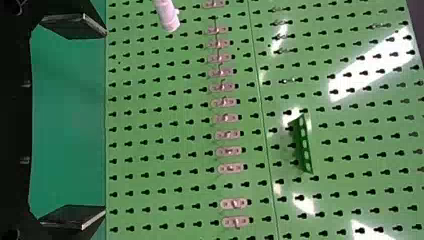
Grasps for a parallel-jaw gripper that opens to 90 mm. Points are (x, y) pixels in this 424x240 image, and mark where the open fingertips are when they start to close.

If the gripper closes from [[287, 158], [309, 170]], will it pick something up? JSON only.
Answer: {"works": false, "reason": "finger_hits_object"}

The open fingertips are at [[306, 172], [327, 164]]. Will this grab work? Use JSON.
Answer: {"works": false, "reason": "off_balance"}

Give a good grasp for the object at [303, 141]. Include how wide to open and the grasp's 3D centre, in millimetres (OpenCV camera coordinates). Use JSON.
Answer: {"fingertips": [[297, 139], [319, 150]], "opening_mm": 65, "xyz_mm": [260, 62, 588]}

